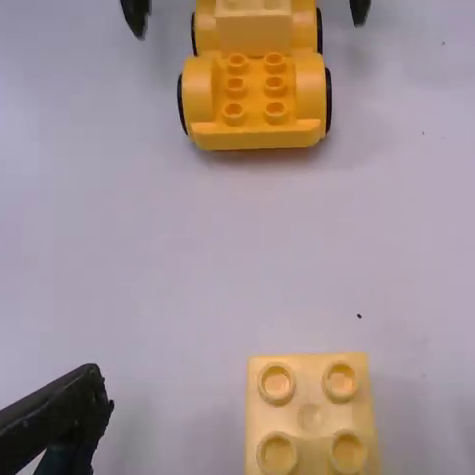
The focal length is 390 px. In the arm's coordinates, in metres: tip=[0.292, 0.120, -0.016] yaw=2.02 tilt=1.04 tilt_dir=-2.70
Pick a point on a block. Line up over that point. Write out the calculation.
Block: at (311, 421)
Where the gripper would land: (294, 388)
Error right in the picture ~ 0.004 m
Error up in the picture ~ -0.008 m
Picture right, in the arm's axes = (cos(yaw), sin(yaw)) = (cos(2.02), sin(2.02)) = (-0.434, 0.901)
Picture up, in the arm's axes = (-sin(yaw), cos(yaw)) = (-0.901, -0.434)
Move = error right * picture right + error up * picture up = 0.004 * (-0.434, 0.901) + (-0.008) * (-0.901, -0.434) = (0.005, 0.007) m
Goal = tip + move = (0.292, 0.120) + (0.005, 0.007) = (0.297, 0.127) m
Distance to move = sqrt(0.005**2 + 0.007**2) = 0.009 m
Lined up before the move (within 0.02 m)? 0.009 < 0.02, so yes
